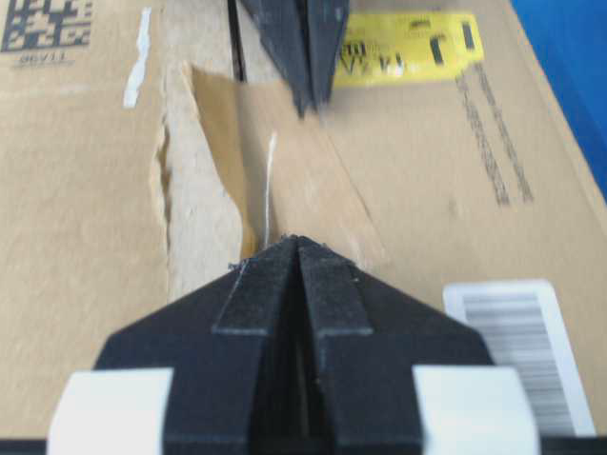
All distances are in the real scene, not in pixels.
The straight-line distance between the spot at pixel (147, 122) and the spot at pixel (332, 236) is 7 centimetres.
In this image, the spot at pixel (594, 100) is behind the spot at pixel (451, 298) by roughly 18 centimetres.
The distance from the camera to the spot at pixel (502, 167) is 19 centimetres.
